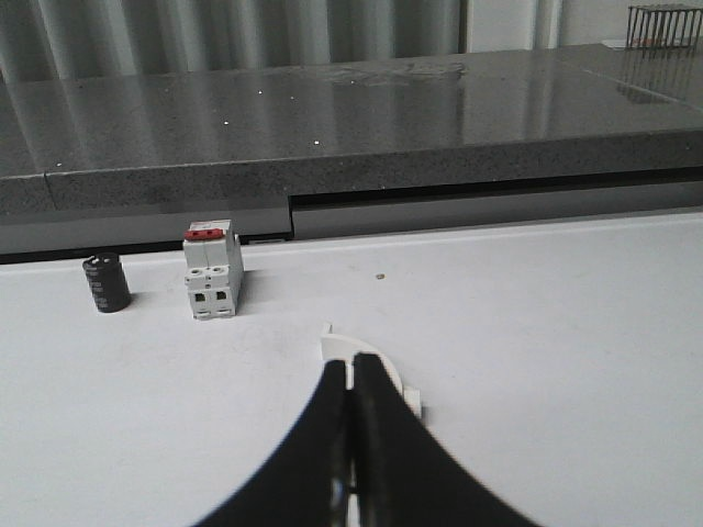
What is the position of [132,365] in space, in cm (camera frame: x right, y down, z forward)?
(-16.4, 8.7, 41.5)

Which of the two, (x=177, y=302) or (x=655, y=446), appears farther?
(x=177, y=302)

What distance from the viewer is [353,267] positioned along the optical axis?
529 millimetres

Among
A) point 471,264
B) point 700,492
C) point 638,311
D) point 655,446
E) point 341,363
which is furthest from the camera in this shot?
point 471,264

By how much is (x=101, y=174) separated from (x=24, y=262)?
14.8 centimetres

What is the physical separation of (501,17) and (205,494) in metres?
0.984

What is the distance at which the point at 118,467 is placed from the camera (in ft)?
1.079

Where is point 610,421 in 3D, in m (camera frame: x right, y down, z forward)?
(0.163, 0.106, 0.339)

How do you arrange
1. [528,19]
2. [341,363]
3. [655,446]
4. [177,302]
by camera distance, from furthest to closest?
[528,19]
[177,302]
[655,446]
[341,363]

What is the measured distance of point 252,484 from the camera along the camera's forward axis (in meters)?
0.070

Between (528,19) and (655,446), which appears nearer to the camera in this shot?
(655,446)

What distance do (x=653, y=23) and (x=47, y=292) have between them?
3.429 feet

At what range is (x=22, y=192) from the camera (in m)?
0.543

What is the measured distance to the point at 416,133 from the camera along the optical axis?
0.587 metres

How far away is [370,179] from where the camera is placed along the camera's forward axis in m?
0.548

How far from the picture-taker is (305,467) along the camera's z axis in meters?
0.074

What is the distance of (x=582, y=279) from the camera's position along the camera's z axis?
48.7 cm

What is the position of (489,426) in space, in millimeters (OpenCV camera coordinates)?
(88, 110, 340)

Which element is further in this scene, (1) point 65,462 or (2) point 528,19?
(2) point 528,19

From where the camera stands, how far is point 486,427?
0.339m

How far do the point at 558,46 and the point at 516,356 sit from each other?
0.866m

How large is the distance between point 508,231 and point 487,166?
78mm

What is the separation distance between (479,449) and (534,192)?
33.5 centimetres
